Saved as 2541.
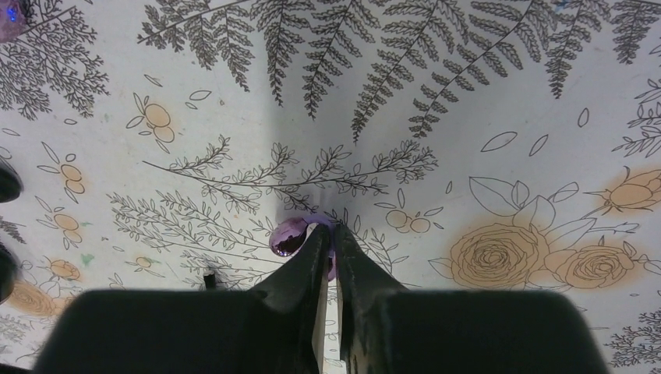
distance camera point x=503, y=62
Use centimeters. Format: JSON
{"result_cm": 10.4}

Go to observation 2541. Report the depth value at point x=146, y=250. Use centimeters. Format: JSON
{"result_cm": 17.8}

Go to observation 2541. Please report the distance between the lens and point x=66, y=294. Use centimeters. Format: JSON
{"result_cm": 21.4}

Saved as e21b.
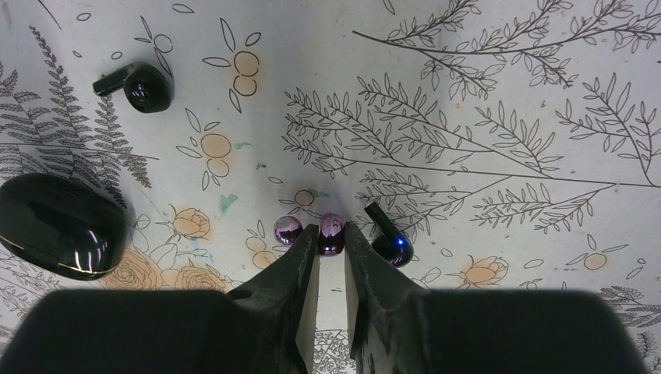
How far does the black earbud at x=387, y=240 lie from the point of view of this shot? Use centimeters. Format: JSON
{"result_cm": 14.4}

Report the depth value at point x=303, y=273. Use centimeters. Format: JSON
{"result_cm": 9.1}

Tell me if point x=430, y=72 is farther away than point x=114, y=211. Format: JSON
{"result": false}

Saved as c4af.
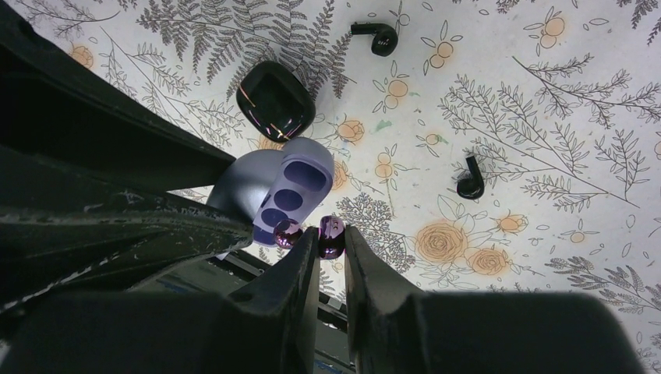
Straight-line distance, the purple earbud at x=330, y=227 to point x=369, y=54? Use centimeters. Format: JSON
{"result_cm": 13.5}

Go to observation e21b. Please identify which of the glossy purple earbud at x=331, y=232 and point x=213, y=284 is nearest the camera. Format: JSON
{"result": "glossy purple earbud at x=331, y=232"}

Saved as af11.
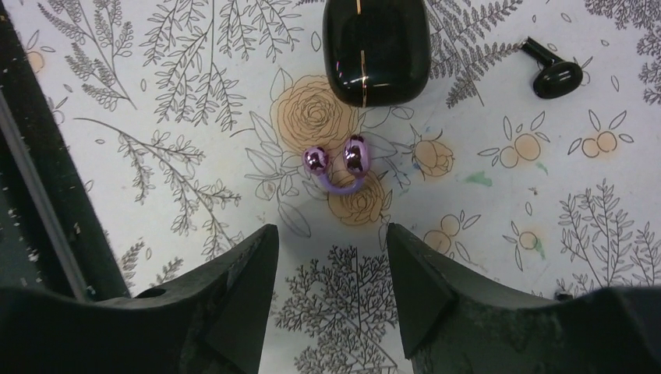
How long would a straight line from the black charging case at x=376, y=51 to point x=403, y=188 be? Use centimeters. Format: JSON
{"result_cm": 6.0}

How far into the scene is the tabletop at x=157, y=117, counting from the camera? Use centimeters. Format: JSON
{"result_cm": 15.9}

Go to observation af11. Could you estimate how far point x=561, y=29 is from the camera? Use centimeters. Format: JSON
{"result_cm": 15.6}

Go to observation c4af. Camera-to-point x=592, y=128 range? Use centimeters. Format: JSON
{"result_cm": 21.3}

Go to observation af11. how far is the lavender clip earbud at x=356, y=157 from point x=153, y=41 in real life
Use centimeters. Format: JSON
{"result_cm": 11.2}

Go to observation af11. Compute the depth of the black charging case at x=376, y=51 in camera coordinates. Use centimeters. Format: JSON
{"result_cm": 13.4}

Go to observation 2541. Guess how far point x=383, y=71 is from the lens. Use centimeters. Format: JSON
{"result_cm": 11.1}

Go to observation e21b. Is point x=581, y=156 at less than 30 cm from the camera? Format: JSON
{"result": true}

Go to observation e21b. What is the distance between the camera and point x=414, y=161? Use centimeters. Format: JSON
{"result_cm": 13.5}

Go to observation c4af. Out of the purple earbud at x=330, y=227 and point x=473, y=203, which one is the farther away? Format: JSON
{"result": "point x=473, y=203"}

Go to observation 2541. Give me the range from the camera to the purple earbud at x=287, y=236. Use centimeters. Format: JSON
{"result_cm": 15.3}

